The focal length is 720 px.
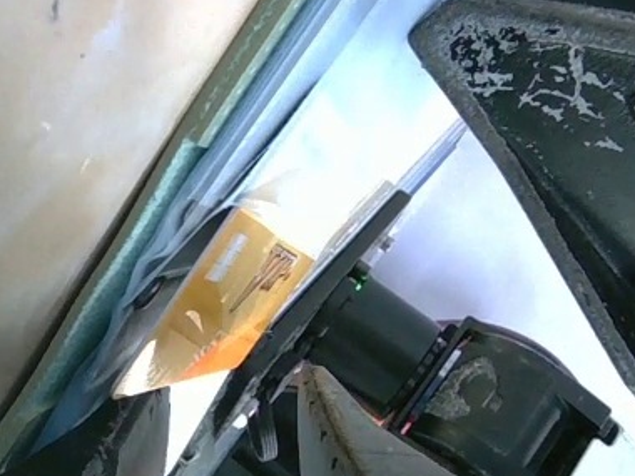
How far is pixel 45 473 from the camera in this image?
3.37 inches

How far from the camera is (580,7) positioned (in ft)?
0.400

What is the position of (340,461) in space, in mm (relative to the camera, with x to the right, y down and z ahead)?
(3, 31, 98)

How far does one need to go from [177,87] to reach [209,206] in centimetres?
3.4

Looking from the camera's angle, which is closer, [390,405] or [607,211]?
[607,211]

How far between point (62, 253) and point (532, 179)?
0.091 m

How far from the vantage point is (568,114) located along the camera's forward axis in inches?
5.06

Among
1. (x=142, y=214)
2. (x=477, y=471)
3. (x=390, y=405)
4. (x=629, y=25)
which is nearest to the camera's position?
(x=142, y=214)

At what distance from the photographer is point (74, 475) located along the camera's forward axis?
0.085 m

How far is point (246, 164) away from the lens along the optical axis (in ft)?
0.356

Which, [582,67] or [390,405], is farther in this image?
[390,405]

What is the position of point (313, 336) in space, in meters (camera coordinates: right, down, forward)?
(-0.003, 0.049, 0.359)

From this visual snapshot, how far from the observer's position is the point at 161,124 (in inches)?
2.98

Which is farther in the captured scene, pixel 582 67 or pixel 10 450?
pixel 582 67

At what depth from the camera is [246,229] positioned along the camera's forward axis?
0.124m

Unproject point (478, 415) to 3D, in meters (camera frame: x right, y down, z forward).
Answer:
(0.077, 0.086, 0.356)

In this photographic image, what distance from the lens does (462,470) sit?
0.348 meters

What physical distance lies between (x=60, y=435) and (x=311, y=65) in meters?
0.064

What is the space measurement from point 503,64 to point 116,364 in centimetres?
8.1

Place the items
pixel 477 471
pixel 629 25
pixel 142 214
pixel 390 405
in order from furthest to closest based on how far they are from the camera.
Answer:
pixel 390 405 > pixel 477 471 > pixel 629 25 > pixel 142 214

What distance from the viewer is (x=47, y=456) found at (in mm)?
91

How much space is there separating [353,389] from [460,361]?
0.186ft
